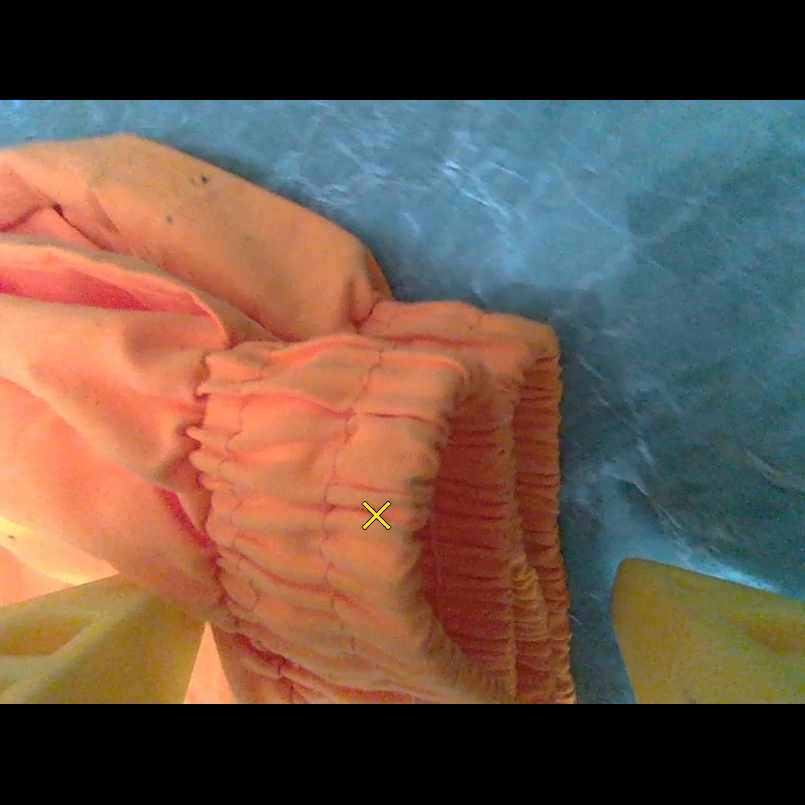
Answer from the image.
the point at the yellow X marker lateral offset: 5 millimetres left.
